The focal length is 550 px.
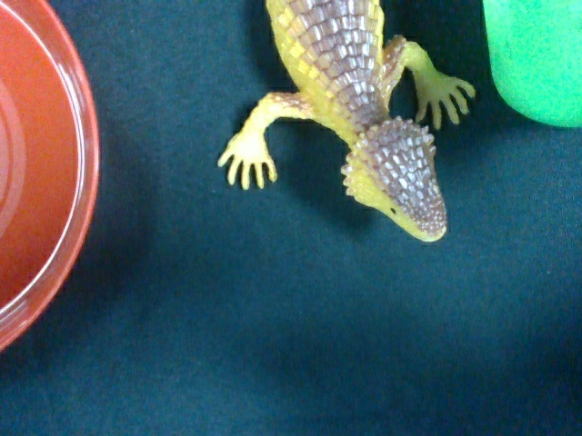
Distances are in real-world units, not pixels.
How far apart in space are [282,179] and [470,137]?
7.9cm

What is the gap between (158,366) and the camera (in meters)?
0.23

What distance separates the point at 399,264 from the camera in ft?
0.75

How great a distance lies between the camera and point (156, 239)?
231mm

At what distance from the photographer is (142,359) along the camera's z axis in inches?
9.11

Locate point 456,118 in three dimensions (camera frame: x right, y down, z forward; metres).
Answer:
(0.066, -0.041, 0.224)

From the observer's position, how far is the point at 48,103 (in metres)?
0.23

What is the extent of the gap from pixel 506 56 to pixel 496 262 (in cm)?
8.1

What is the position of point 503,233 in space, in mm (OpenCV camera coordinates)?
(87, 6, 228)

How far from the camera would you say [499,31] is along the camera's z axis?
20.3 cm

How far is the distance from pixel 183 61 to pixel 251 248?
0.270ft

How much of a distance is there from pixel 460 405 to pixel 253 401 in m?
0.09

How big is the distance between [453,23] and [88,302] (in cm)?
18.9

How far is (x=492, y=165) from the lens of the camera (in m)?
0.23

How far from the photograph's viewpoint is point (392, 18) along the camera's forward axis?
0.23m

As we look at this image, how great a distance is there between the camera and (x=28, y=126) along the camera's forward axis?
22.8cm

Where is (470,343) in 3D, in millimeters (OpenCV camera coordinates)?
(73, 52, 229)
